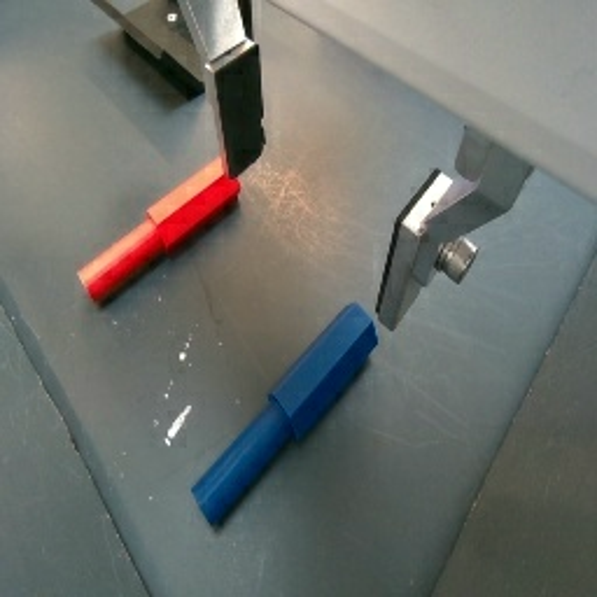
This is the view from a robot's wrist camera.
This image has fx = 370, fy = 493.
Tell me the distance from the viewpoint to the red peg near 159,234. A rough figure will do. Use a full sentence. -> From where the picture was taken, the red peg near 159,234 is about 21 cm away.
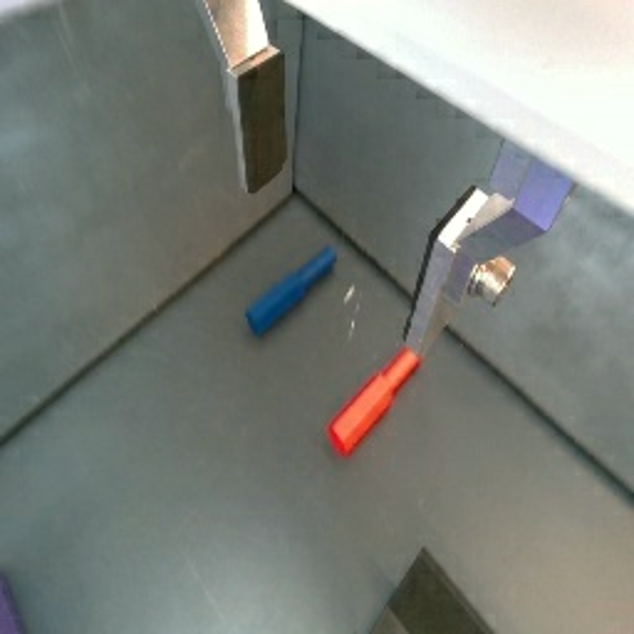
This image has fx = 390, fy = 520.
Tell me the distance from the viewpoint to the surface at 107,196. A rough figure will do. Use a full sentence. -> From where the picture was taken, the surface at 107,196 is about 34 cm away.
